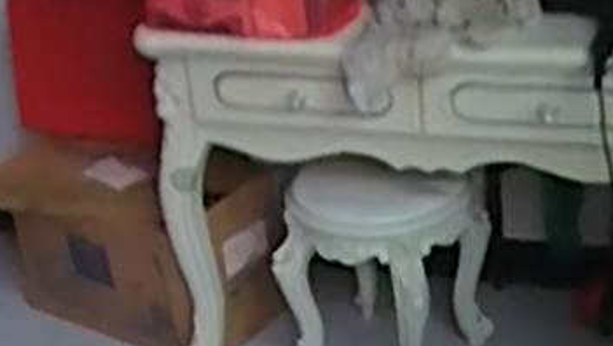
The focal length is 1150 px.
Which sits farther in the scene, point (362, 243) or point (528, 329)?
point (528, 329)

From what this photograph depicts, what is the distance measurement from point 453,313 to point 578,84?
2.330 ft

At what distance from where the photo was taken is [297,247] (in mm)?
2122

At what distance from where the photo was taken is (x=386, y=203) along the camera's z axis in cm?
204.1

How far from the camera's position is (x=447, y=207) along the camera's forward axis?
2.05m

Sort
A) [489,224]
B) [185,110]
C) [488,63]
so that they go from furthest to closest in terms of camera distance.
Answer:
[489,224]
[185,110]
[488,63]

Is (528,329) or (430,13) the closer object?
(430,13)

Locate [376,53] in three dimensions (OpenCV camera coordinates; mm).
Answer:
(113, -193, 1853)

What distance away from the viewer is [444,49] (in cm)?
179.0

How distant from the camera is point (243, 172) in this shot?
225.4cm

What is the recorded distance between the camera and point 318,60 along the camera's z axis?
6.113ft

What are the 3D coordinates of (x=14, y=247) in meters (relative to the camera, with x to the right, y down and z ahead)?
(-0.609, 0.155, 2.407)

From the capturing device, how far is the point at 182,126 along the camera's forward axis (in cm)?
199.3

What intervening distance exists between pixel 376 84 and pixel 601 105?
14.79 inches

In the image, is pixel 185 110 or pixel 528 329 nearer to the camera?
pixel 185 110

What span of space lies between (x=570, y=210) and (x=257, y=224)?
24.67 inches

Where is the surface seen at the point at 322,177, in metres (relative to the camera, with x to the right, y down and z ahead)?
(0.028, 0.008, 2.045)

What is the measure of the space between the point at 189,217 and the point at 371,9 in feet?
1.67

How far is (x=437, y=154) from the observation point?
1922 mm

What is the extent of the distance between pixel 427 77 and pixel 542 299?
733 millimetres

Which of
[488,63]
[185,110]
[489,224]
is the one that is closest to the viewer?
[488,63]

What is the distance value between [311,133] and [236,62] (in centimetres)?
17.5

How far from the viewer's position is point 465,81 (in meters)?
1.83
